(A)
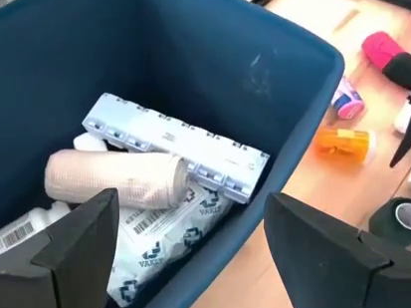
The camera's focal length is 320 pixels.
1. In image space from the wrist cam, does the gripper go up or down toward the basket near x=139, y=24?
up
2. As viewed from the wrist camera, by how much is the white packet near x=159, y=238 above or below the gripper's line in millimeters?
down by 151 mm
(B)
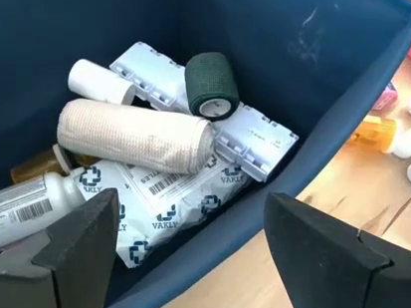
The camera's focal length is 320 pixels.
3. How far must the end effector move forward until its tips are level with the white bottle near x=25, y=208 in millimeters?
approximately 213 mm
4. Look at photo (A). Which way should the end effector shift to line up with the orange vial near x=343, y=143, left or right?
right
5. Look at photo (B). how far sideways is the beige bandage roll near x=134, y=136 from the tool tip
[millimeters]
left by 37 mm
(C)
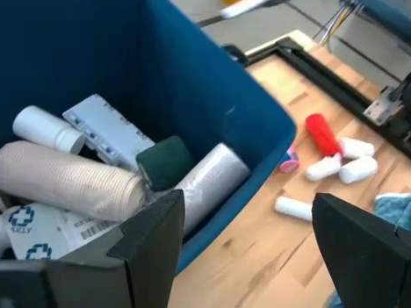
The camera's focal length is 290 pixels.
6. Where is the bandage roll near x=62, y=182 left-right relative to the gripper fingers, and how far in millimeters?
left by 178 mm
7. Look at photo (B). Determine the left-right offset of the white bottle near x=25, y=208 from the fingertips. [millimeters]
left by 162 mm
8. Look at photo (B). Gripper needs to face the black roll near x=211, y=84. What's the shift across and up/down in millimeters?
right by 36 mm / up by 6 mm
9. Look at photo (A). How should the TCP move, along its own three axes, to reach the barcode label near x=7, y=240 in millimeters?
left by 197 mm / down by 182 mm / forward by 228 mm
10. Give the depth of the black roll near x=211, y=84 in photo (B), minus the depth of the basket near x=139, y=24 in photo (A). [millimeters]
-92 mm
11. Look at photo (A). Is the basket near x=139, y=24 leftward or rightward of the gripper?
left
